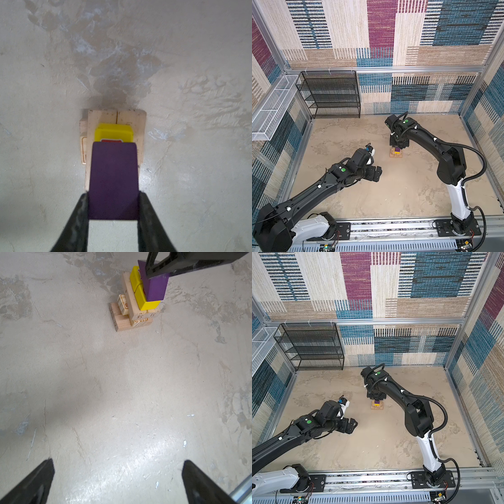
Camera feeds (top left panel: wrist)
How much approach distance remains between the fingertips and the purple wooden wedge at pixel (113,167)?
It's 1.0 centimeters.
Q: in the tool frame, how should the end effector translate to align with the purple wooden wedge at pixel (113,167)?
About 0.2 centimeters to the right and 1.9 centimeters up.
